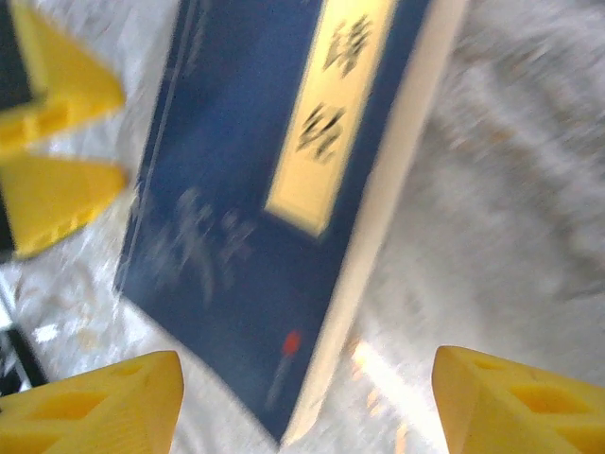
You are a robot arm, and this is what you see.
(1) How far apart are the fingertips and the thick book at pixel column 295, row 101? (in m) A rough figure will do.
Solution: Looks like 0.09 m.
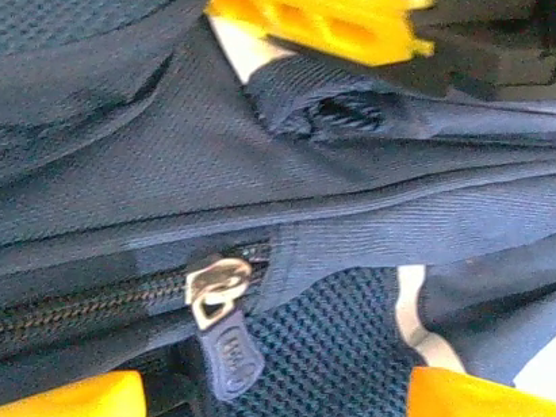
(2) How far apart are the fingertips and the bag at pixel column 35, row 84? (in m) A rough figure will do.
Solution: Looks like 0.07 m.
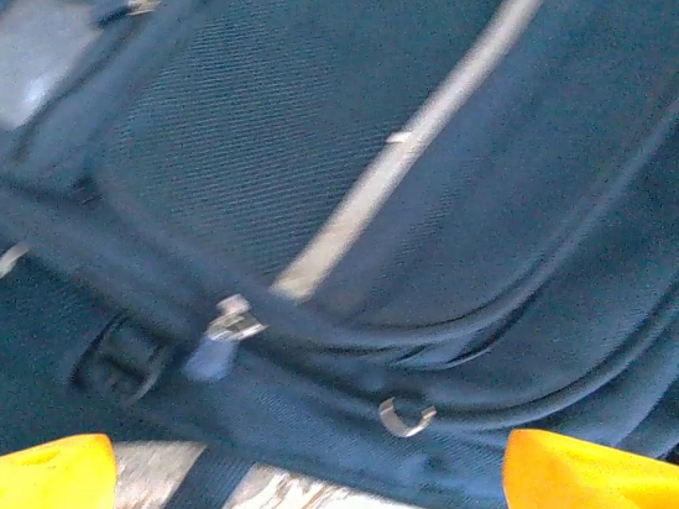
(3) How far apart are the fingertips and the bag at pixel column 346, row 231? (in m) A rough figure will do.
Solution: Looks like 0.07 m.
